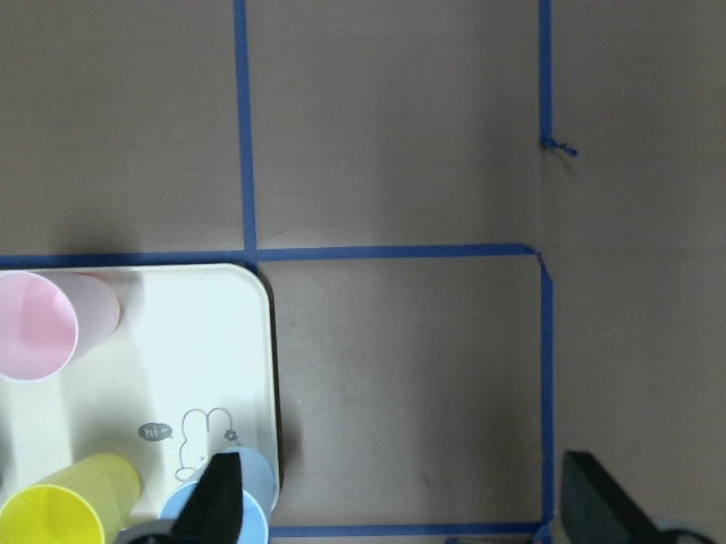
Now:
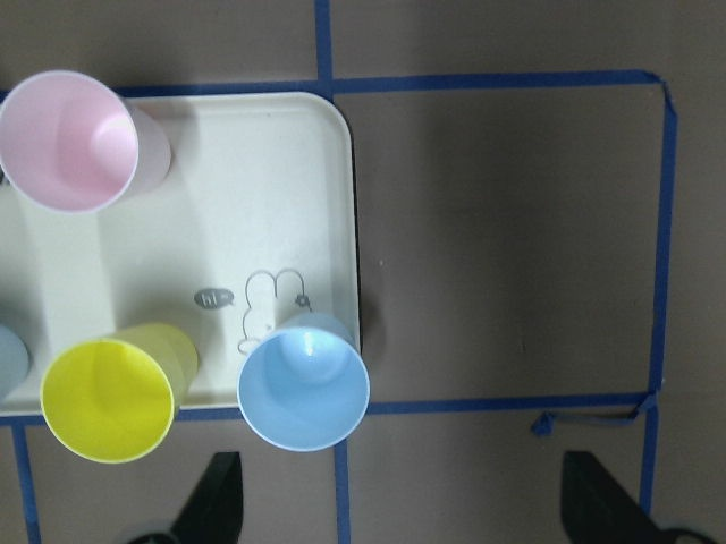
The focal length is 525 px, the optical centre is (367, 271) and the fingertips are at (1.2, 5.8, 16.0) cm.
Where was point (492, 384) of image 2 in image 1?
[401, 513]
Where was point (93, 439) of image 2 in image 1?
out of view
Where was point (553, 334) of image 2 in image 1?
[453, 469]
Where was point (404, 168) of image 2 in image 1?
[317, 323]
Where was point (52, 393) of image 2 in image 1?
[7, 526]
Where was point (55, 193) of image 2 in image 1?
[19, 356]
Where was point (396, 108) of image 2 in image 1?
[310, 273]
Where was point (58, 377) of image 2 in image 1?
[13, 513]
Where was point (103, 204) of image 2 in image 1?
[57, 369]
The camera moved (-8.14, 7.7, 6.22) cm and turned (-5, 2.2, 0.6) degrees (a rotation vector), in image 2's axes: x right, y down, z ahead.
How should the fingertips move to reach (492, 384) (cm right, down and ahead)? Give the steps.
Same point in image 1: (401, 513)
Lens distortion: small
With the camera's turn undone = (401, 513) rotated by (5, -2.2, -0.6) degrees = (382, 459)
Shift in x = 382 - 492 = -110 px
Pixels from centre = 382 - 367 = 15 px
Depth = (focal length × move right - pixels from centre × move ahead) / shift = (525 × (-8.14) - 15 × 6.22) / (-110) = (-4273.5 - 93.3) / (-110) = -4366.8 / (-110) = 39.7 cm
Right of the camera = (x - centre x) × depth / focal length = (492 - 367) × 39.7 / 525 = 9.5 cm
Down from the camera = (y - centre y) × depth / focal length = (384 - 271) × 39.7 / 525 = 8.5 cm
From the fingertips = (right, down, depth) - fingertips = (9.5, 8.5, 39.7) - (1.2, 5.8, 16.0) = (8.3, 2.7, 23.7) cm
Between the fingers? no
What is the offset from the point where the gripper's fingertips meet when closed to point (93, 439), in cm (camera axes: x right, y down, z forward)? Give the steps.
Same point in image 1: out of view, so can't triangulate
Depth by eye ≈ 31.6 cm
Right of the camera = (x - centre x) × depth / focal length = (93 - 367) × 31.6 / 525 = -16.5 cm
Down from the camera = (y - centre y) × depth / focal length = (439 - 271) × 31.6 / 525 = 10.1 cm
From the fingertips = (right, down, depth) - fingertips = (-16.5, 10.1, 31.6) - (1.2, 5.8, 16.0) = (-17.7, 4.3, 15.6) cm
Between the fingers? no
